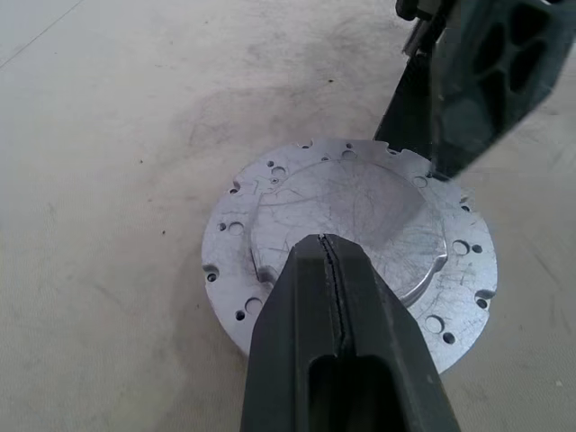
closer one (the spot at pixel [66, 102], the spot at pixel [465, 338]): spot at pixel [465, 338]
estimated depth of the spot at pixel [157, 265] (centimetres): 13.8
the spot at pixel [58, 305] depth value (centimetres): 13.0
